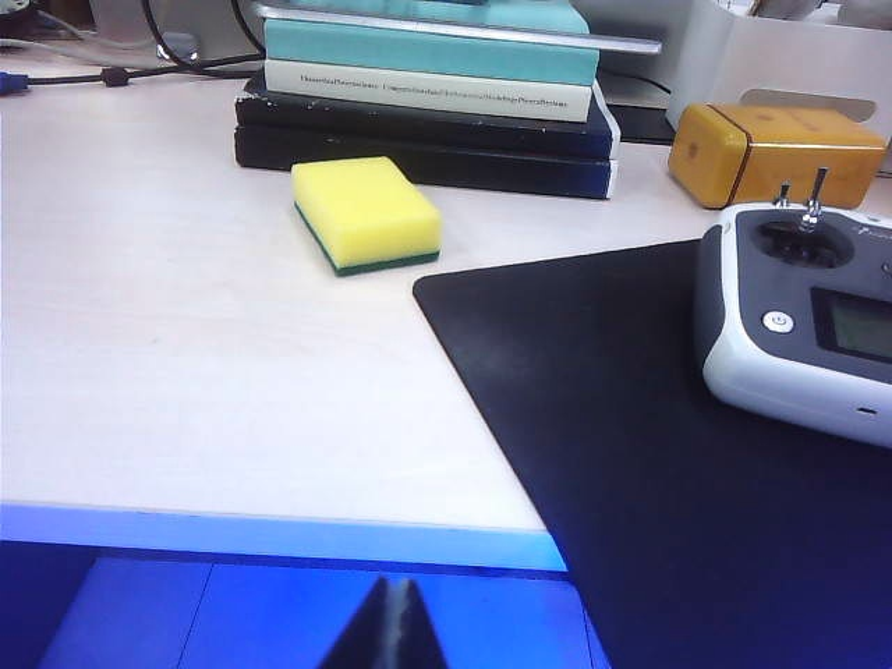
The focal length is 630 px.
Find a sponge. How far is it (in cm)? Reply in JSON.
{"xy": [370, 219], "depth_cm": 38.2}
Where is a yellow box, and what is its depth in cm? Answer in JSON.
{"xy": [735, 152], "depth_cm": 47.3}
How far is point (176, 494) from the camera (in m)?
0.25
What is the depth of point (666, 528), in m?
0.26
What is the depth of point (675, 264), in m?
0.42
